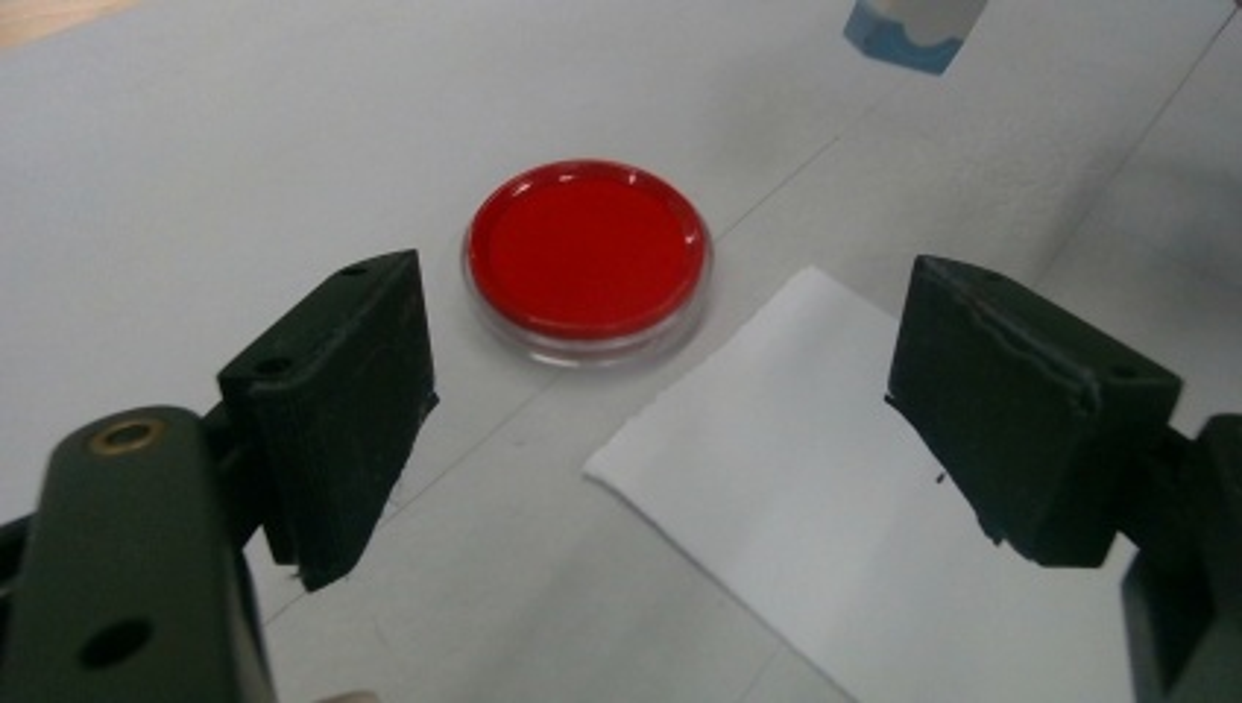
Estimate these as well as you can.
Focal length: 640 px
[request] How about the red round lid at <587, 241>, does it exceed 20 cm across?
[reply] No.
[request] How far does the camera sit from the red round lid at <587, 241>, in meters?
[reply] 0.207
